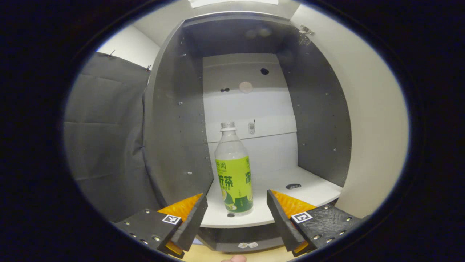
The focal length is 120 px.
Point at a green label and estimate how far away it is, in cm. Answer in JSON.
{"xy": [233, 169], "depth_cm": 19.1}
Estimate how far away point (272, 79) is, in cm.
45.0
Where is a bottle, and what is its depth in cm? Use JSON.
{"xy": [231, 155], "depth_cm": 19.7}
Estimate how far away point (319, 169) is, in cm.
28.3
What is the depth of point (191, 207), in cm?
9.8
